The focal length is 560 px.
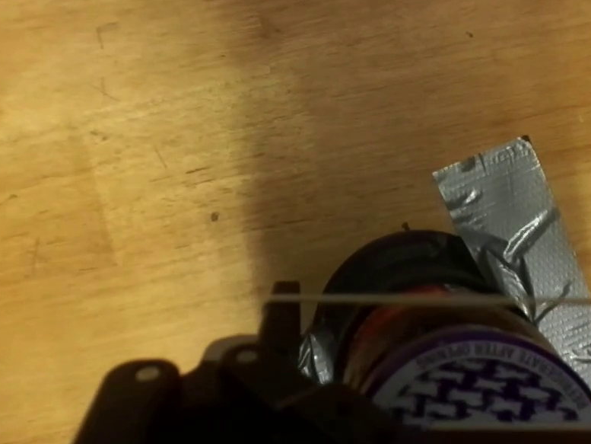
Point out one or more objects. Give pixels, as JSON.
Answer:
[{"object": "purple-patterned white lid", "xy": [485, 383]}, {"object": "pale rubber band", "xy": [402, 299]}]

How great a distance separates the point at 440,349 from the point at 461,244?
0.121 meters

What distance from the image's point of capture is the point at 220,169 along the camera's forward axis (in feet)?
0.889

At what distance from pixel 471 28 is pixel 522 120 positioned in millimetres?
48

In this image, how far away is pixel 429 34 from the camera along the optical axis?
0.253 m

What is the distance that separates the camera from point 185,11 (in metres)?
0.266

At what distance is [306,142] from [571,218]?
0.426 feet

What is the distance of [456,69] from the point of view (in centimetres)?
25.3

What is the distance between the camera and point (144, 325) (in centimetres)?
28.2

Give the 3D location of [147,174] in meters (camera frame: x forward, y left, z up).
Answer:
(0.276, 0.071, 0.023)

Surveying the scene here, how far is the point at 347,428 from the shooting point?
86 mm

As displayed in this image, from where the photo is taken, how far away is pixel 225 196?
10.70 inches

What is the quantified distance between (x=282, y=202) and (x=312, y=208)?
0.049 ft

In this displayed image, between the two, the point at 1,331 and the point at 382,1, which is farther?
the point at 1,331

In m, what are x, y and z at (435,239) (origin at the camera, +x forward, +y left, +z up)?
(0.252, -0.065, -0.008)

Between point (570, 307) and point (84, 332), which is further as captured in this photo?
point (84, 332)

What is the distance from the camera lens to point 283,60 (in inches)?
10.34

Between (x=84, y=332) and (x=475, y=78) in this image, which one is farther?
(x=84, y=332)
